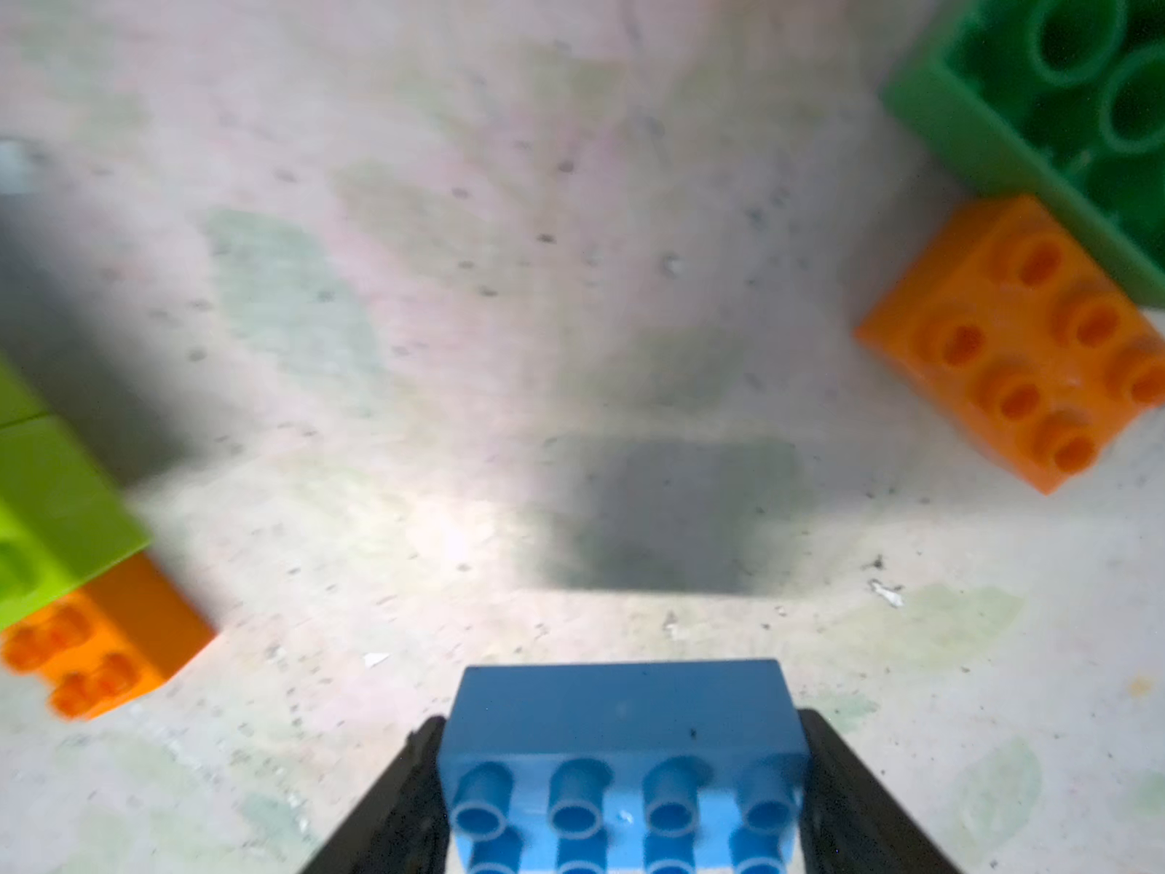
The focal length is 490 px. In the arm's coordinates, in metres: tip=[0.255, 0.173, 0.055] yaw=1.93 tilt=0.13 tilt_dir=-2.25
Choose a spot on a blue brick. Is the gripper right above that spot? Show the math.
Blue brick: pixel (624, 711)
Where the gripper would land: (613, 731)
Gap right in the image ~ 0.002 m
Gap up in the image ~ 0.012 m
Image right, in the arm's axes = (cos(yaw), sin(yaw)) = (cos(1.93), sin(1.93)) = (-0.352, 0.936)
Image up, in the arm's axes = (-sin(yaw), cos(yaw)) = (-0.936, -0.352)
Move = gap right * image right + gap up * image up = 0.002 * (-0.352, 0.936) + 0.012 * (-0.936, -0.352) = (-0.012, -0.002) m
Target = tip + move = (0.255, 0.173) + (-0.012, -0.002) = (0.243, 0.171) m
Length of the move = sqrt((-0.012)**2 + (-0.002)**2) = 0.012 m
Lined up (within 0.02 m)? 0.012 < 0.02, so yes
